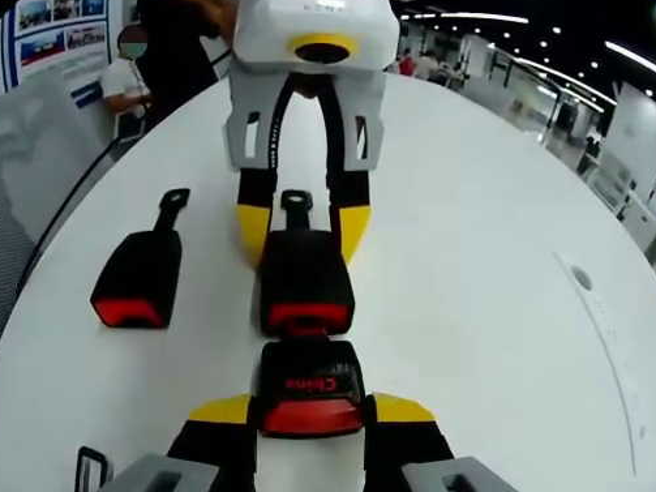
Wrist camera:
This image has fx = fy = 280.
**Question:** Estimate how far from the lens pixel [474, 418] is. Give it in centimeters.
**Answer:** 12.5 cm

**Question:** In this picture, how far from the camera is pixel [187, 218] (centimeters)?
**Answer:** 22.4 cm

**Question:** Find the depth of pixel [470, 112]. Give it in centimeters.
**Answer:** 80.8 cm

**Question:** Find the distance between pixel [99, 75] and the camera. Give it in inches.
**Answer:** 42.7 in

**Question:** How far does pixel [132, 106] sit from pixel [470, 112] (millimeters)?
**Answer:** 1829 mm

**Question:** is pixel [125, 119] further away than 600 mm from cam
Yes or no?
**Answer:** Yes

